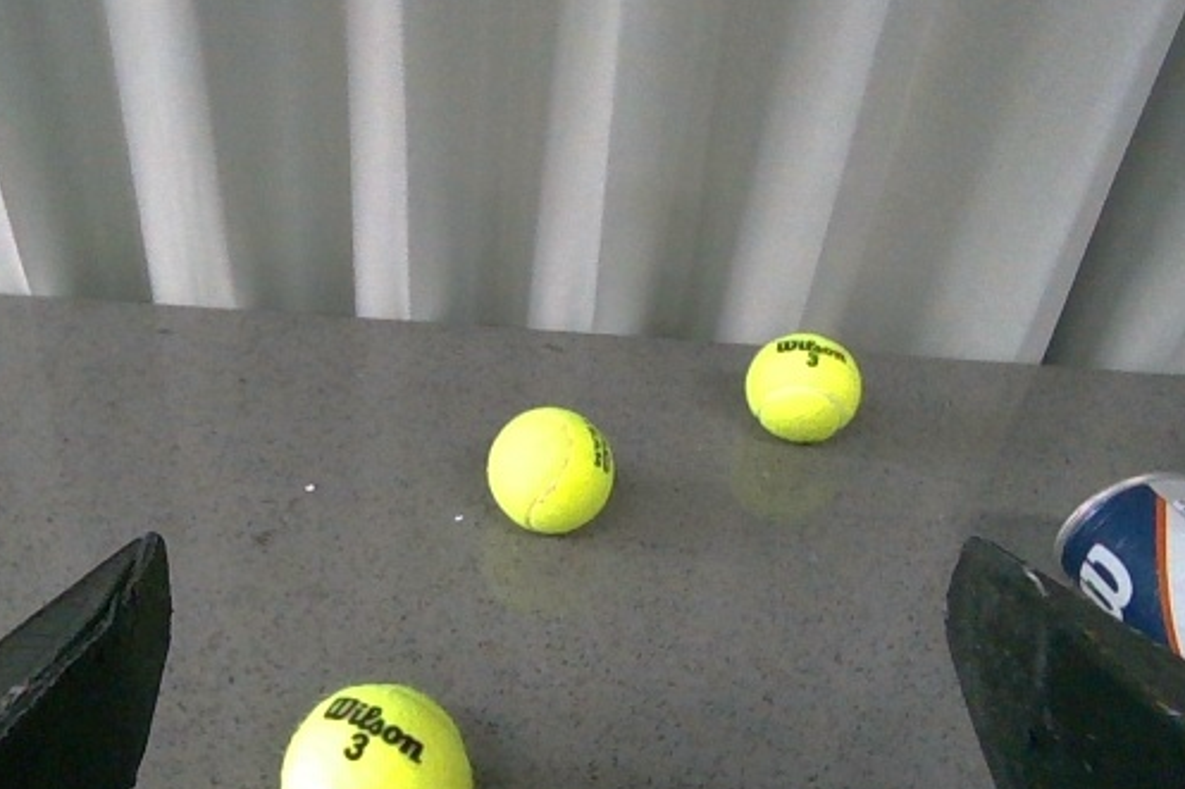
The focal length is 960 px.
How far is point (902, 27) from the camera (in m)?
0.588
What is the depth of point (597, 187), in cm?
64.8
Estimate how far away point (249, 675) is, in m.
0.420
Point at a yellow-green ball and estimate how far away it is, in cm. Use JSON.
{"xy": [377, 785], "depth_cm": 31.5}
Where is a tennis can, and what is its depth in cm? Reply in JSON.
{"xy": [1145, 547], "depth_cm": 40.8}
